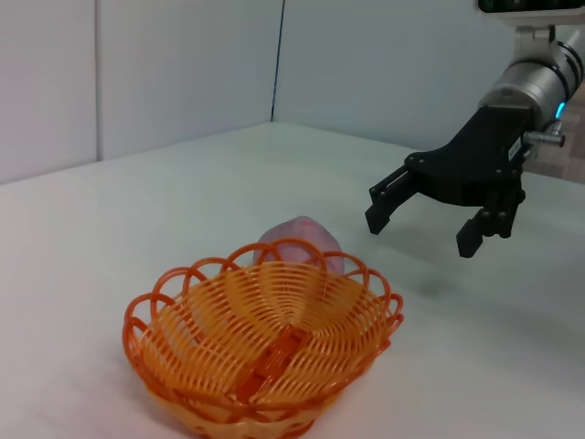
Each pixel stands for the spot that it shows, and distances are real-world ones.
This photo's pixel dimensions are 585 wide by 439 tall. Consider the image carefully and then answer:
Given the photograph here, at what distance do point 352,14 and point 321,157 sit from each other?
0.717ft

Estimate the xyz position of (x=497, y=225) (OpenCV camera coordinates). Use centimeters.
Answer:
(13.3, 0.2, 35.4)

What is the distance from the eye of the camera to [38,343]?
29.7 cm

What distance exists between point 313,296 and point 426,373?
8.0 cm

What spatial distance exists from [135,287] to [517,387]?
0.233 metres

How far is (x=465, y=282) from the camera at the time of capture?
0.418m

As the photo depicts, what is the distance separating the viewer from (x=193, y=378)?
0.278 metres

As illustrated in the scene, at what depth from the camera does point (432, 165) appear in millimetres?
385

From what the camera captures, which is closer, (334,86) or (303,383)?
(303,383)

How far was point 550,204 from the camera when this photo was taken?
0.620m

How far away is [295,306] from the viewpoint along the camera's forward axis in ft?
1.117

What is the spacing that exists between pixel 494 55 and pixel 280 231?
49.5 centimetres

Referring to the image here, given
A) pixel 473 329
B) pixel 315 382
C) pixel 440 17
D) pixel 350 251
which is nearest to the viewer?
pixel 315 382

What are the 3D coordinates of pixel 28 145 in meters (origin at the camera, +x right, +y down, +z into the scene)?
(-0.235, -0.069, 0.512)

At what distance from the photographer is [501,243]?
0.497 m

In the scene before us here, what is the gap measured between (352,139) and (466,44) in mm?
196

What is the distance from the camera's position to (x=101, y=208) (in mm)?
476

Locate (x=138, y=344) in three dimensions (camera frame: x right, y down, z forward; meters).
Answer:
(-0.069, 0.057, 0.262)

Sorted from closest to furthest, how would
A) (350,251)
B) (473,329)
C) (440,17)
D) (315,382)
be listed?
(315,382), (473,329), (350,251), (440,17)

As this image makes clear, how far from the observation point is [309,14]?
0.794m

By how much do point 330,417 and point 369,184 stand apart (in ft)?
1.261

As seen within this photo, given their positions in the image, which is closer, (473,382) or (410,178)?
(473,382)

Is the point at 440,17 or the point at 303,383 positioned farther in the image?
the point at 440,17
